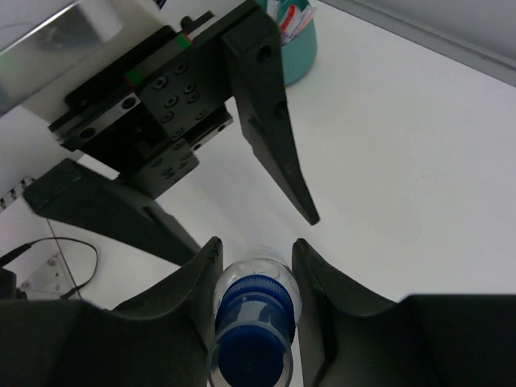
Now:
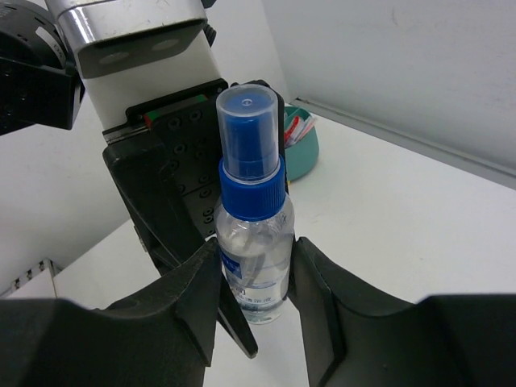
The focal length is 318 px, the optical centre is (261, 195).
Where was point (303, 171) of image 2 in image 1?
[299, 74]
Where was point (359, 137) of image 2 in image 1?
[365, 29]
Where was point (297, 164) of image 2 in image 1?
[293, 66]
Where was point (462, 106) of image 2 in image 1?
out of view
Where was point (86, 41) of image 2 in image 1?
out of view
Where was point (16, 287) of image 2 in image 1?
[3, 207]
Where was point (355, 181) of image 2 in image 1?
[356, 85]
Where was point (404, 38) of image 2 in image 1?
out of view
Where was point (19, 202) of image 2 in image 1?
out of view
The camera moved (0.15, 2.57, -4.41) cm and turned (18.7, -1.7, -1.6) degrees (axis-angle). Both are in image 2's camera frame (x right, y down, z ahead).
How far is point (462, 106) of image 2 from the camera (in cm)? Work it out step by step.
Same point in image 1: out of view, so can't triangulate
Depth by eye ≈ 54.0 cm
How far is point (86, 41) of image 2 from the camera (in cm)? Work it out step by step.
Same point in image 1: out of view, so can't triangulate
Depth by eye ≈ 9.1 cm
